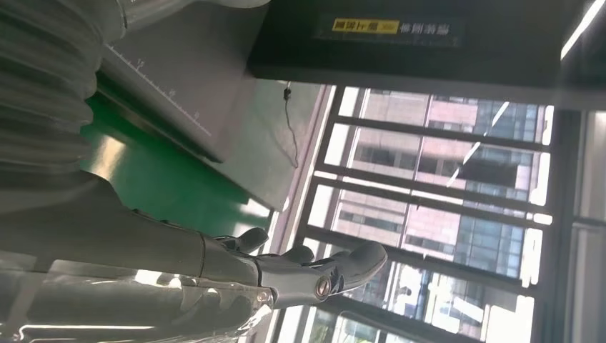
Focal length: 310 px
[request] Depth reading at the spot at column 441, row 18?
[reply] 375 millimetres
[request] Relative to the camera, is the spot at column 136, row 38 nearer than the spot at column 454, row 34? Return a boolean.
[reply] True
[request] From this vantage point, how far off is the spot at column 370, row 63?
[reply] 386 millimetres
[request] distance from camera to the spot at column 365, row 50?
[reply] 391 millimetres
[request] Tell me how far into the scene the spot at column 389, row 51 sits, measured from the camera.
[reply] 383 millimetres
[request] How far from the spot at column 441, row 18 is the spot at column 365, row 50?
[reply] 98 millimetres
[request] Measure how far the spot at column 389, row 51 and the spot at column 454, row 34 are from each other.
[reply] 76 millimetres
